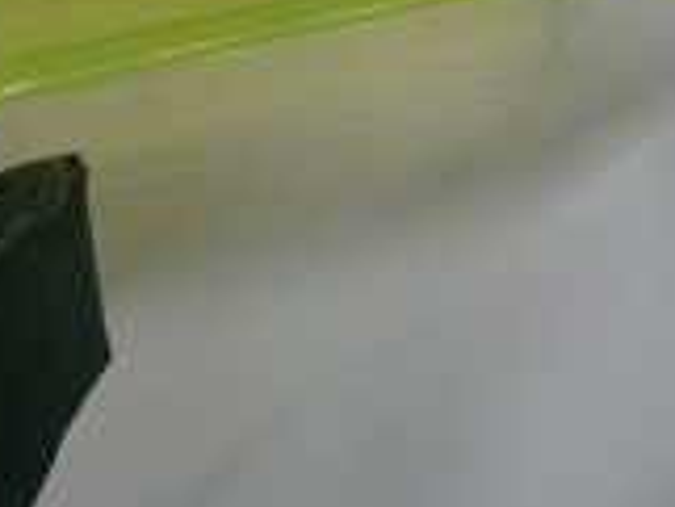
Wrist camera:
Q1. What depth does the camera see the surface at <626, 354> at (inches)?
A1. 6.8 inches.

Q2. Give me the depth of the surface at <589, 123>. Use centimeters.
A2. 19.2 centimeters.

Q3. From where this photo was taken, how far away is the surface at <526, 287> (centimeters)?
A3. 17.7 centimeters.

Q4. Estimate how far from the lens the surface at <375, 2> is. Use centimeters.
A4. 14.0 centimeters.

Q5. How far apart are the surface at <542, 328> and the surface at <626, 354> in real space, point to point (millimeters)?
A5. 17 millimeters.

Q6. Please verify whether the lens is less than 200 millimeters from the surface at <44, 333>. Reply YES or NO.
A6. YES.

